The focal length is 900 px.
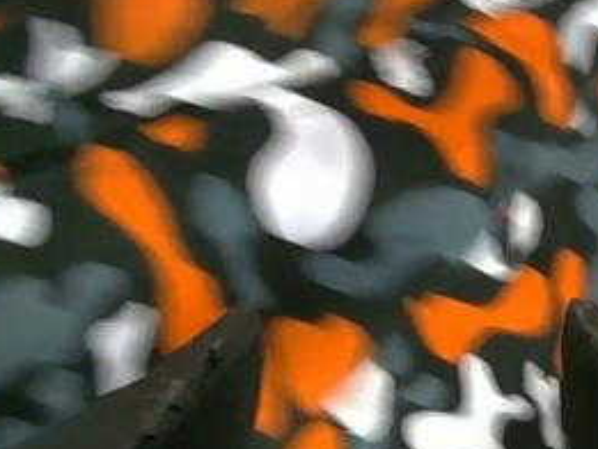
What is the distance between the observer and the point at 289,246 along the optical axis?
244 mm

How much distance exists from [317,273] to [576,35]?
13.6cm

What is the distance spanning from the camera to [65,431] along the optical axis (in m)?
0.098

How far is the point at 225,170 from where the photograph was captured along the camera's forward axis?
9.10 inches

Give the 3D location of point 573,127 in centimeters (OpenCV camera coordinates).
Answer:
(9.8, -3.5, 31.1)

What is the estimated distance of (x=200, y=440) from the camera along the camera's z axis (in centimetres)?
11.1

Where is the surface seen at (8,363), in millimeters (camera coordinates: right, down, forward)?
(-63, 30, 206)

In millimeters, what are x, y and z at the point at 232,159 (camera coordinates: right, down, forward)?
(-16, -17, 232)

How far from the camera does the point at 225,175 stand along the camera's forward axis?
23.1 centimetres

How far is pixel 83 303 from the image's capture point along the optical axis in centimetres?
21.3

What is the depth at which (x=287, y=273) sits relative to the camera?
0.246 m

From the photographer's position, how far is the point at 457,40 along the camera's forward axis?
0.918 feet

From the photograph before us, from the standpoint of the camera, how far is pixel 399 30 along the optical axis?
270 mm
